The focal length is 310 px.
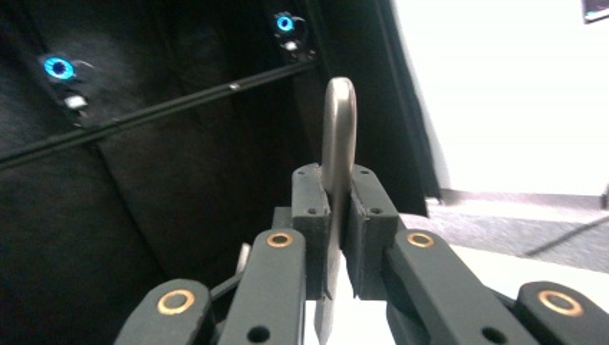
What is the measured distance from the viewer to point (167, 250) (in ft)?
3.939

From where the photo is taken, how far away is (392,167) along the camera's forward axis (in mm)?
1527

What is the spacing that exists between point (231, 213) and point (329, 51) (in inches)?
34.94

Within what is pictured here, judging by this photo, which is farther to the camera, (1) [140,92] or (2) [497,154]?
(2) [497,154]

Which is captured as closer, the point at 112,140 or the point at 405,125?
the point at 112,140

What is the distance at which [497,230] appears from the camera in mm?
1525

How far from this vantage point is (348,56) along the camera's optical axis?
4.794 feet

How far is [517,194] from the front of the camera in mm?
1639

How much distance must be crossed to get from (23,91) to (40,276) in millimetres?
583

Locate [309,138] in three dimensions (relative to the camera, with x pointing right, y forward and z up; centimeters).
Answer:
(2.9, 161.1, 17.1)

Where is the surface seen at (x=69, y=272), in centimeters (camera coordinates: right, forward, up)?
(-77.5, 102.5, -33.2)

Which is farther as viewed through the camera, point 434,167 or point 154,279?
point 434,167

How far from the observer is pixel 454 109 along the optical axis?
1.711 m

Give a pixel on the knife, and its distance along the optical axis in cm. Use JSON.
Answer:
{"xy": [336, 144], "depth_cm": 8.8}

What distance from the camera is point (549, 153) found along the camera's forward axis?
1.462 m

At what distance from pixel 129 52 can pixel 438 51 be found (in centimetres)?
145.5

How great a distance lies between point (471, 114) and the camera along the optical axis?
164.9 cm

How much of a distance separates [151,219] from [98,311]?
34.6 cm
